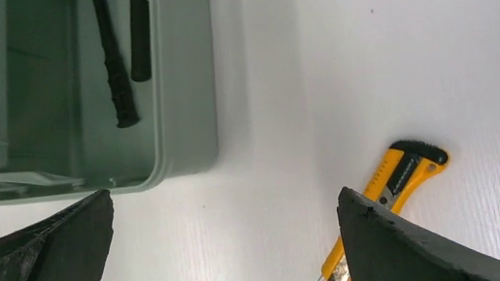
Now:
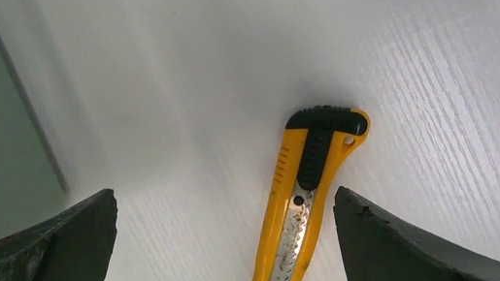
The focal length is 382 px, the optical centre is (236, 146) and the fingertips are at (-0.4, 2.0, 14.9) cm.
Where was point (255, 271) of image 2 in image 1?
[336, 244]
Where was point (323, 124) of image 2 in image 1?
[416, 151]
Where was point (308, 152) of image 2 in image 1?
[400, 168]
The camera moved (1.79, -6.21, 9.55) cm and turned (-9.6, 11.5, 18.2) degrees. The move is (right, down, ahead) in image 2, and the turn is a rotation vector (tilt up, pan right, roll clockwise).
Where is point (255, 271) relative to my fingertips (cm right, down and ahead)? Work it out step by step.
Same point in image 1: (336, 244)
Lens distortion: small
Corrected for the turn = (336, 244) rotated by (9.6, -11.5, -18.2) degrees = (271, 155)
Disparity in y = 155 - 271 = -116 px
Pixels from centre = 155 - 146 = 9 px
Depth = (focal length * move down - pixels from centre * move ahead) / disparity = (382 * (-6.21) - 9 * 9.55) / (-116) = (-2372.22 - 85.95) / (-116) = -2458.17 / (-116) = 21.2 cm
Right of the camera = (x - centre x) * depth / focal length = (255 - 236) * 21.2 / 382 = 1.1 cm
Down from the camera = (y - centre y) * depth / focal length = (271 - 146) * 21.2 / 382 = 6.9 cm
From the fingertips = (right, down, depth) - fingertips = (1.1, 6.9, 21.2) - (-0.4, 2.0, 14.9) = (1.5, 4.9, 6.3) cm
If I closed now, would that point be between the fingertips? no
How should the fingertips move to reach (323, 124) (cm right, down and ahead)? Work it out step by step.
Same point in image 1: (416, 151)
Lens distortion: small
Corrected for the turn = (416, 151) rotated by (9.6, -11.5, -18.2) degrees = (316, 47)
Disparity in y = 47 - 124 = -77 px
Pixels from centre = 47 - 146 = -99 px
Depth = (focal length * move down - pixels from centre * move ahead) / disparity = (382 * (-6.21) - (-99) * 9.55) / (-77) = (-2372.22 - (-945.45)) / (-77) = -1426.77 / (-77) = 18.5 cm
Right of the camera = (x - centre x) * depth / focal length = (323 - 236) * 18.5 / 382 = 4.2 cm
Down from the camera = (y - centre y) * depth / focal length = (124 - 146) * 18.5 / 382 = -1.1 cm
From the fingertips = (right, down, depth) - fingertips = (4.2, -1.1, 18.5) - (-0.4, 2.0, 14.9) = (4.6, -3.1, 3.6) cm
If I closed now, would that point be between the fingertips? no
